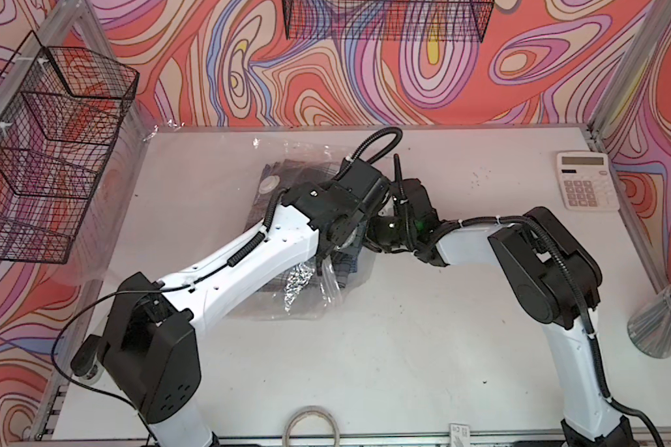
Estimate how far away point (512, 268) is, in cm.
59.5
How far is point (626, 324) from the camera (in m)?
0.900
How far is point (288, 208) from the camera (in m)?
0.570
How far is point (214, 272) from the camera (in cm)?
48.3
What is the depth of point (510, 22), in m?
1.036
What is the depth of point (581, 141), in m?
1.212
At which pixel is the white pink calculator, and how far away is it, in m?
(585, 178), 1.092 m
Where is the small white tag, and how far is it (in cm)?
(458, 435), 76.9 cm
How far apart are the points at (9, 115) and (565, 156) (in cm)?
109.6
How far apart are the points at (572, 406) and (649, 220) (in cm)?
58.9
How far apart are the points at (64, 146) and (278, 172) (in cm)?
42.8
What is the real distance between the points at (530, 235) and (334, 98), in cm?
67.4
